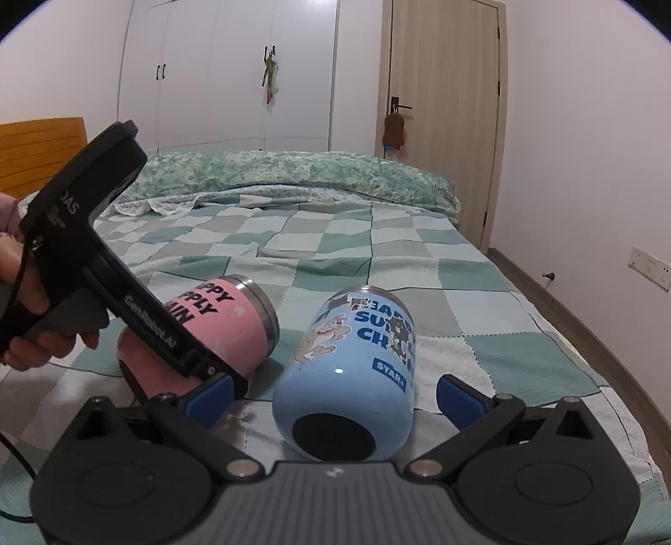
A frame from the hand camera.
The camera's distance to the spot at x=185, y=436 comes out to seven centimetres.
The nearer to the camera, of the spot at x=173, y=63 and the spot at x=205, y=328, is the spot at x=205, y=328.
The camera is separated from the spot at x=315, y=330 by nineteen centimetres.
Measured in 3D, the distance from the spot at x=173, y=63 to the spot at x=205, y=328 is two hundred fifty-one centimetres.
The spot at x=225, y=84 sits one hundred sixty-seven centimetres from the camera.
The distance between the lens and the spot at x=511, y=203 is one hundred eighty-six centimetres.
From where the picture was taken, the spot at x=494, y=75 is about one hundred fifty-eight centimetres away.
